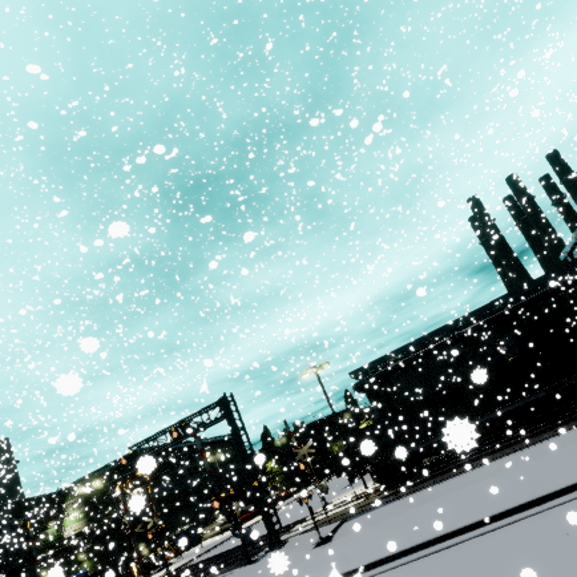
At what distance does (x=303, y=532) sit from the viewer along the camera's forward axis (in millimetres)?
22742

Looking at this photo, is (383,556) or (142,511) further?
(142,511)

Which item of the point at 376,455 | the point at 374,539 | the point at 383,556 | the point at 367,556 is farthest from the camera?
the point at 376,455

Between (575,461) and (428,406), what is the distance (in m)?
13.8

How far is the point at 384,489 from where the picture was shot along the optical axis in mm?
25876

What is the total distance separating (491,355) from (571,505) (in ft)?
111

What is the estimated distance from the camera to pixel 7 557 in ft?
172

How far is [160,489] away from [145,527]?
231 inches

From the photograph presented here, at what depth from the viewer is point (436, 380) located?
4225 centimetres

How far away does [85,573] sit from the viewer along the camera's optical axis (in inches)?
1475

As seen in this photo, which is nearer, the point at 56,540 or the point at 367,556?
the point at 367,556

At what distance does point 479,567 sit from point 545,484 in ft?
14.1

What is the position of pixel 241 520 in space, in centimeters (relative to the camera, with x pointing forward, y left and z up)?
(5375, 618, -3119)

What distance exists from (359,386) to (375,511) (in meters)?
24.0

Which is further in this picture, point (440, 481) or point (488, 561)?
point (440, 481)

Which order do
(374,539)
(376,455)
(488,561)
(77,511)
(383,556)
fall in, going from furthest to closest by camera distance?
(77,511)
(376,455)
(374,539)
(383,556)
(488,561)

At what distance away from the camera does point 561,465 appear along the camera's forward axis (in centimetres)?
1227

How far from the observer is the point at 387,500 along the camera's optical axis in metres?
20.8

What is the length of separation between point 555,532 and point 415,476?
17149 mm

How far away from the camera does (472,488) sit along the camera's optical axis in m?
14.7

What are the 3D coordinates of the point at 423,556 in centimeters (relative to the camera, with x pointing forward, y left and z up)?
(1046, -367, -731)

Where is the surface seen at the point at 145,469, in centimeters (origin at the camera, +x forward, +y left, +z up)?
(377, 128, -167)

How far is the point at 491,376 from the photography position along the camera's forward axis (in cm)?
2458
